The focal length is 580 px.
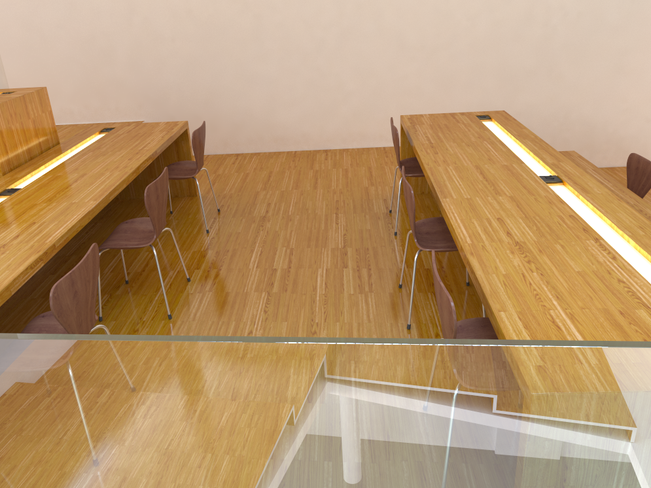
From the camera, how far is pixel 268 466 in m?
1.49

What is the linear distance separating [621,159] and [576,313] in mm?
4826

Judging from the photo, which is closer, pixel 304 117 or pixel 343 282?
pixel 343 282

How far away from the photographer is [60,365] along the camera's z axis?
1417 millimetres

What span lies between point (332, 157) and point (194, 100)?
4.84ft

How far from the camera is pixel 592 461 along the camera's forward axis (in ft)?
4.52

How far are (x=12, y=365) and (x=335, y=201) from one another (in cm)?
317

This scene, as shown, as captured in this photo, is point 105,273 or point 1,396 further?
point 105,273

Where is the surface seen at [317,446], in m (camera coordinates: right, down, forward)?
(-0.02, 0.50, 1.44)

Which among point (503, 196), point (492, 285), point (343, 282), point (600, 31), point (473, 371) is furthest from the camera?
point (600, 31)

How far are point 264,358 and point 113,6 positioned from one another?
5.02 m

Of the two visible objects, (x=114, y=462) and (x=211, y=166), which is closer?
(x=114, y=462)

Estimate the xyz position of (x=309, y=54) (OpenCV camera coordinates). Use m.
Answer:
(-0.15, -1.79, 5.48)

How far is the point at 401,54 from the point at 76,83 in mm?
3146

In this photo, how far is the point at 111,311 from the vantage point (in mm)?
3049

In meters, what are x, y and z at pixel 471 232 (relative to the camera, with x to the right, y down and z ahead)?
(0.57, -0.04, 2.25)

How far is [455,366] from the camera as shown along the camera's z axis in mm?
1305

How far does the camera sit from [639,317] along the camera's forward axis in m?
1.65

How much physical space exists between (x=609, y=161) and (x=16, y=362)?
581 cm

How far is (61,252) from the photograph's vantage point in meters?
3.79

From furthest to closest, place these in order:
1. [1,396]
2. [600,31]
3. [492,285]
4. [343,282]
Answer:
[600,31] > [343,282] > [492,285] > [1,396]

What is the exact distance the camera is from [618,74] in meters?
5.49

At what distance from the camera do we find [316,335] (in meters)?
2.75
